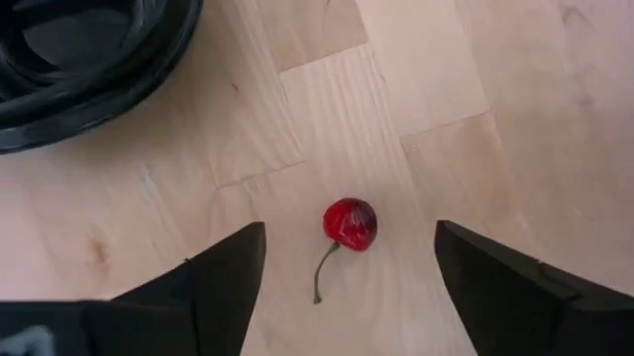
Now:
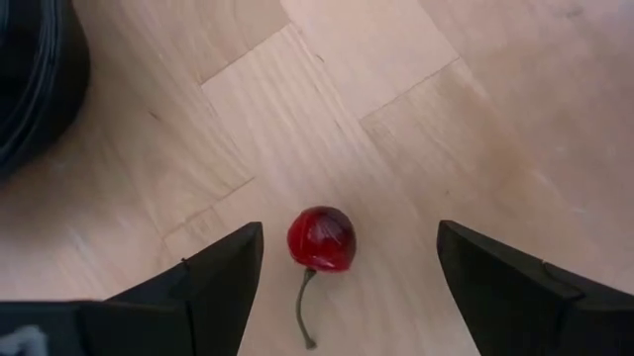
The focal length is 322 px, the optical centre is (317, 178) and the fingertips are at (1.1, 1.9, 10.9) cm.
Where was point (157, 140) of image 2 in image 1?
[232, 109]
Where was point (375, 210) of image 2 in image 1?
[394, 211]
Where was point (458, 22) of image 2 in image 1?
[498, 83]
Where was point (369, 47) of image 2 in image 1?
[424, 82]
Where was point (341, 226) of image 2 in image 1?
[370, 217]
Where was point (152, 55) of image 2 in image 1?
[243, 32]
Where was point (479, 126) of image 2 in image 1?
[489, 168]
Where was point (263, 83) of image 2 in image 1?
[332, 85]
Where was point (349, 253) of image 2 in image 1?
[369, 239]
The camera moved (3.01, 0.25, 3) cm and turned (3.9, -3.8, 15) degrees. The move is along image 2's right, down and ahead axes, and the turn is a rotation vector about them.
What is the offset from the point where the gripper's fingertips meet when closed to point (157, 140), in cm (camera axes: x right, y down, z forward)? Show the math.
Same point in image 1: (232, 109)
Lens distortion: small
Corrected for the turn = (232, 109) rotated by (-3.9, 3.8, -15) degrees = (243, 153)
Parallax in x = 243 − 157 = 86 px
Pixels from centre = 243 − 317 = -74 px
Depth = (focal length × move right − pixels from centre × move ahead) / parallax = (322 × 3.01 − (-74) × 3) / 86 = (969.22 − (-222)) / 86 = 1191.22 / 86 = 13.9 cm
Right of the camera = (x − centre x) × depth / focal length = (157 − 317) × 13.9 / 322 = -6.9 cm
Down from the camera = (y − centre y) × depth / focal length = (140 − 178) × 13.9 / 322 = -1.6 cm
From the fingertips = (right, down, depth) − fingertips = (-6.9, -1.6, 13.9) − (1.1, 1.9, 10.9) = (-8.0, -3.5, 3.0) cm
Is that point where the fingertips would close? no
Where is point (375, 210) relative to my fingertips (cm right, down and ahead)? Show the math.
Same point in image 1: (394, 211)
Lens distortion: small
Corrected for the turn = (394, 211) rotated by (-3.9, 3.8, -15) degrees = (426, 209)
Parallax in x = 426 − 375 = 51 px
Pixels from centre = 426 − 317 = 109 px
Depth = (focal length × move right − pixels from centre × move ahead) / parallax = (322 × 3.01 − 109 × 3) / 51 = (969.22 − 327) / 51 = 642.22 / 51 = 12.6 cm
Right of the camera = (x − centre x) × depth / focal length = (375 − 317) × 12.6 / 322 = 2.3 cm
Down from the camera = (y − centre y) × depth / focal length = (210 − 178) × 12.6 / 322 = 1.3 cm
From the fingertips = (right, down, depth) − fingertips = (2.3, 1.3, 12.6) − (1.1, 1.9, 10.9) = (1.2, -0.6, 1.7) cm
Is that point where the fingertips would close? no
